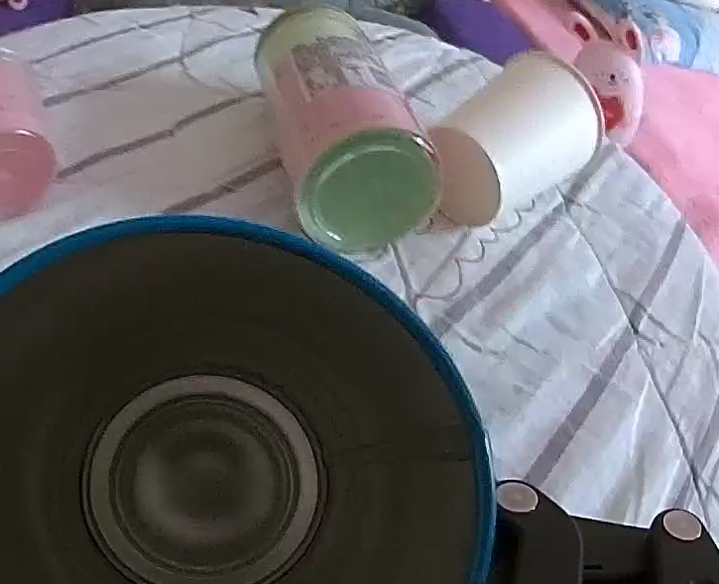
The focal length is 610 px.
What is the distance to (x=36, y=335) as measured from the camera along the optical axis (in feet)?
0.24

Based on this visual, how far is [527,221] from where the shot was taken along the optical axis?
0.31 metres

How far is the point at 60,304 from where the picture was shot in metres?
0.08

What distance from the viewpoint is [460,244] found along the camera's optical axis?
0.961ft

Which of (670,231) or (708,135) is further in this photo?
(708,135)

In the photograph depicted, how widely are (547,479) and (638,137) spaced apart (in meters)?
0.65

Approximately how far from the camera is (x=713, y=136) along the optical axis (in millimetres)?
783

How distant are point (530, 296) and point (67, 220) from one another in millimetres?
215

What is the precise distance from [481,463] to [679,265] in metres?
0.28

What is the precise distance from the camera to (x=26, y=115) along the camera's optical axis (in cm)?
23.4

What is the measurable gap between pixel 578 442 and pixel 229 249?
18.7 cm

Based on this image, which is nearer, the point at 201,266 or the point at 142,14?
the point at 201,266

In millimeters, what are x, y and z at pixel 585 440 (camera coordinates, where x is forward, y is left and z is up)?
(224, -91, -58)

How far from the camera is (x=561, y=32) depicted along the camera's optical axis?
3.063ft

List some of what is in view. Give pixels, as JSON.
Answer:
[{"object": "blue cup", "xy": [184, 509]}]

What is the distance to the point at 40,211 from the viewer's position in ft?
0.84

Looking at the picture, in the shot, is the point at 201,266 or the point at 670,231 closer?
the point at 201,266

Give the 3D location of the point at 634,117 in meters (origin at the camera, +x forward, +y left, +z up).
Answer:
(0.628, -0.323, 0.180)
